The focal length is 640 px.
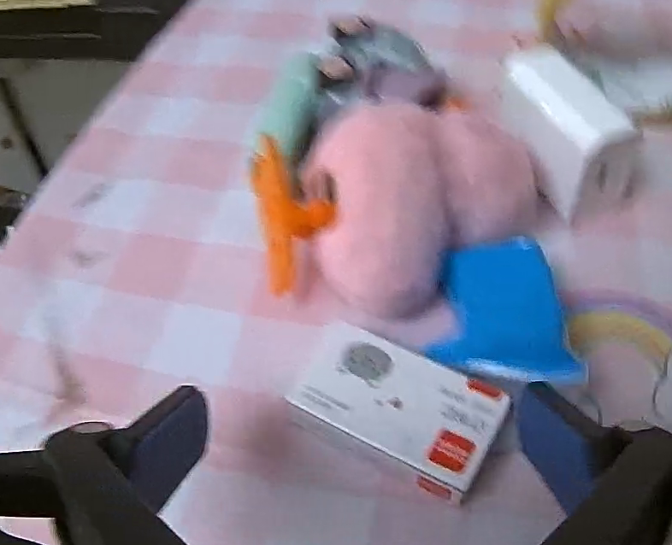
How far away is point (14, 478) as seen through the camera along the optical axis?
0.088 meters

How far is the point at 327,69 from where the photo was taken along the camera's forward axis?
0.706 feet

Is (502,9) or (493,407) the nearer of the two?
(493,407)

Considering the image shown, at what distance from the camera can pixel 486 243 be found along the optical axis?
0.193 meters

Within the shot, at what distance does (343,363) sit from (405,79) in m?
0.106

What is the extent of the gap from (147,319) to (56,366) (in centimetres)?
3.6

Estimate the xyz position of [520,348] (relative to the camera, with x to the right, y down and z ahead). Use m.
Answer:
(0.050, 0.021, 0.170)

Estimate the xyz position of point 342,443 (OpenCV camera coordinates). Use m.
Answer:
(0.002, 0.048, 0.173)

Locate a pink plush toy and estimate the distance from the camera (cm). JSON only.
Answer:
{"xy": [415, 198], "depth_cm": 17.8}

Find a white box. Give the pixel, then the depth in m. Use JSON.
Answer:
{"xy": [398, 411], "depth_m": 0.168}

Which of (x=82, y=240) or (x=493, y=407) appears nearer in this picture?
(x=493, y=407)

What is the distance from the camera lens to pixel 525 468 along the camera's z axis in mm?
169

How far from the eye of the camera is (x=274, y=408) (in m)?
0.186

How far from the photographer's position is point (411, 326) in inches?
7.87

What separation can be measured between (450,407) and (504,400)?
15 mm

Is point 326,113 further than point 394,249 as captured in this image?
Yes

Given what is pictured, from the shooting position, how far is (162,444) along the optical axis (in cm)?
11.8

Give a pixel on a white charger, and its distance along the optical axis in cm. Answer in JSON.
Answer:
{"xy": [569, 129], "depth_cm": 19.6}

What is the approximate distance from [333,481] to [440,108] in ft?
0.456

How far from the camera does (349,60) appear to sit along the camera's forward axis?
221 millimetres
